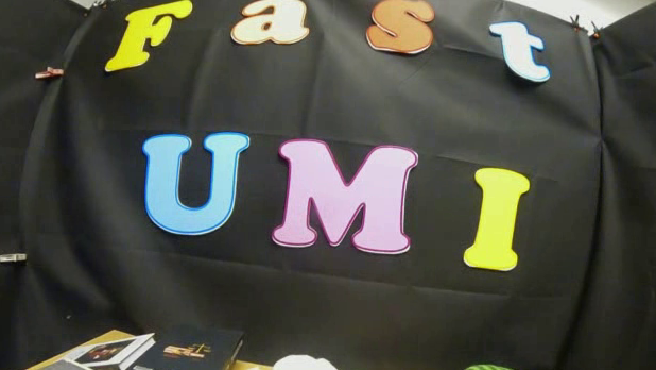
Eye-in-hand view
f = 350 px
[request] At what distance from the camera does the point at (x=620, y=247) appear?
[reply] The depth is 76.5 centimetres.
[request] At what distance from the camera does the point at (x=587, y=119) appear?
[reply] The depth is 90.0 centimetres.
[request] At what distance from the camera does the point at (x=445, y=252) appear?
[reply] The depth is 87.0 centimetres.
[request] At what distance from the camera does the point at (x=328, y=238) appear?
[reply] The depth is 88.1 centimetres.
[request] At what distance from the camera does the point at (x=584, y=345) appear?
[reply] The depth is 76.4 centimetres.
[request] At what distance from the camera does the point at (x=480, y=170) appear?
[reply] The depth is 88.9 centimetres.
